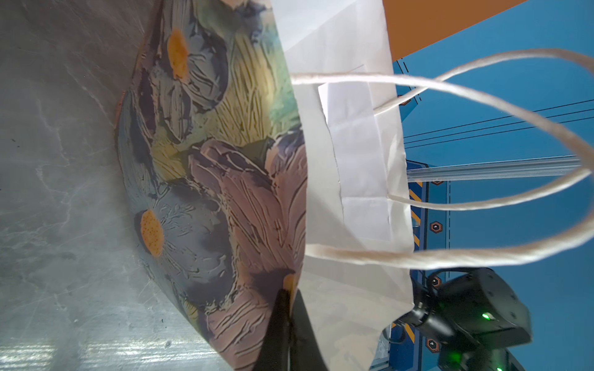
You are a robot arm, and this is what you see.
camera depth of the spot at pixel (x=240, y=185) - 3.6 inches
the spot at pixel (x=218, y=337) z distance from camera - 4.7 inches
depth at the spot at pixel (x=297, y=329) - 2.7 inches
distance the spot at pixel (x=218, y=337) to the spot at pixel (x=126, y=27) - 13.2 inches
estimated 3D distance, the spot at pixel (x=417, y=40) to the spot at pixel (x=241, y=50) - 21.0 inches
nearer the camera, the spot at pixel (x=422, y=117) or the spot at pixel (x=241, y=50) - the spot at pixel (x=241, y=50)
